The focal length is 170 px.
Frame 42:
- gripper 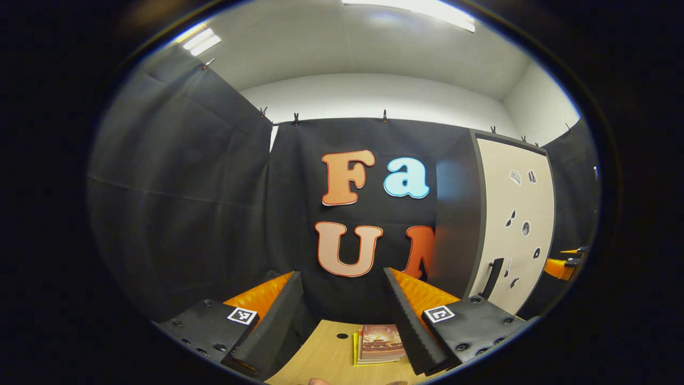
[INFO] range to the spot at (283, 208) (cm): 93.5
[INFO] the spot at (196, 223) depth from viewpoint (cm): 44.6
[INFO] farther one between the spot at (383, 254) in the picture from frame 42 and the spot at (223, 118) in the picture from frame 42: spot at (383, 254) in the picture from frame 42
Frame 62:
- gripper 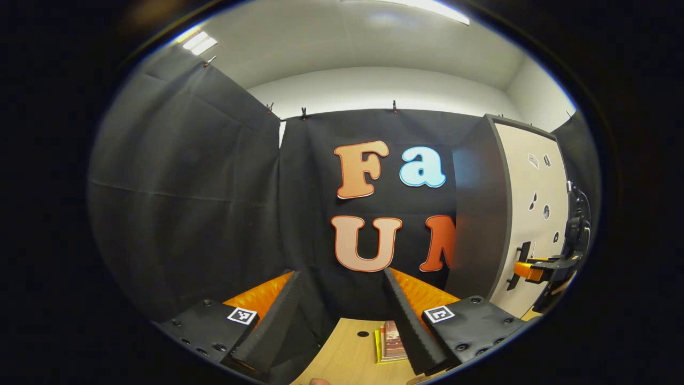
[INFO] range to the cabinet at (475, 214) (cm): 41.3
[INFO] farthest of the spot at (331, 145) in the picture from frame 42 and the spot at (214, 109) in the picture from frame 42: spot at (331, 145) in the picture from frame 42
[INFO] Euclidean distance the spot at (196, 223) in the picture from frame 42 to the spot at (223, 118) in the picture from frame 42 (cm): 52.6
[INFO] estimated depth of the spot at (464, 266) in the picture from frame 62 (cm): 42.9
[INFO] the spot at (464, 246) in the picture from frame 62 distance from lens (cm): 46.9
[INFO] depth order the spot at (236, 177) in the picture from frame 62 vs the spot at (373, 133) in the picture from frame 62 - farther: spot at (373, 133) in the picture from frame 62
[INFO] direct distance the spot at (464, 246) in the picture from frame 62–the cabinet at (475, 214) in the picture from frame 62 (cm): 15.7
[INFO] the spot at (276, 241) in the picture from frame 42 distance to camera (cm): 88.3
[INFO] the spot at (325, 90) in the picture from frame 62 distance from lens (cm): 151.0
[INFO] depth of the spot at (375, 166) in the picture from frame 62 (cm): 88.0
